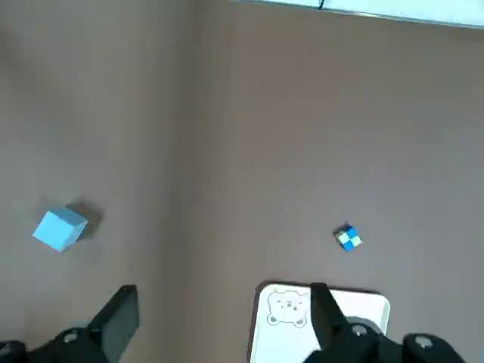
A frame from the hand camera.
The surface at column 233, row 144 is 0.0 cm above the tabletop.
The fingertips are 48.7 cm off the tabletop.
